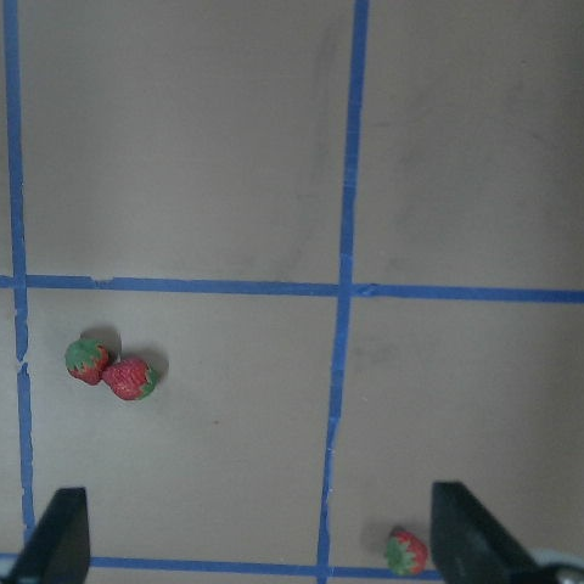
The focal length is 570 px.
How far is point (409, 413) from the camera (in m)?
0.440
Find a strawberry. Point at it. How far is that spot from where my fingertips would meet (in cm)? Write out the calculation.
Where the fingertips would meet: at (256, 497), depth ≈ 16.0 cm
Strawberry: at (132, 377), depth ≈ 40.7 cm
Forward = object depth − fingertip depth = 40.7 − 16.0 = 24.7 cm
Right of the fingertips ≈ -7.1 cm
Down from the fingertips ≈ 0.3 cm
Straight-line distance = √(forward² + right² + down²) = √(24.7² + (-7.1)² + 0.3²) = 25.7 cm
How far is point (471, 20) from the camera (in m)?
0.382
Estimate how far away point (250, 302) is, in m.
0.424
